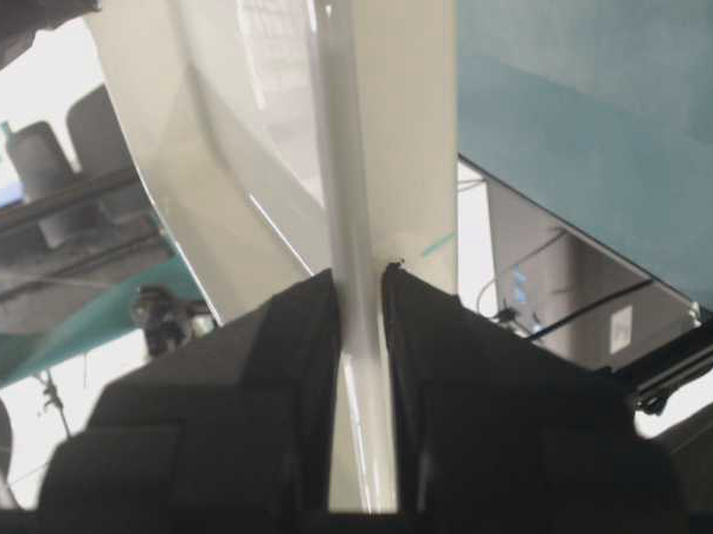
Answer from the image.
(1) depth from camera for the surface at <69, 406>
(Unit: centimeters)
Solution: 313.0 centimeters
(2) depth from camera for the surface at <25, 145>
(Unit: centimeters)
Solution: 197.0 centimeters
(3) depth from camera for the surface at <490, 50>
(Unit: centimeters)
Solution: 72.9 centimeters
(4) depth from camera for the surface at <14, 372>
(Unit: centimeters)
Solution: 261.0 centimeters
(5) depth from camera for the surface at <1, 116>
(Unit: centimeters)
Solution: 200.6 centimeters
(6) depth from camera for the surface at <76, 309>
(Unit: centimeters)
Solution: 267.9 centimeters
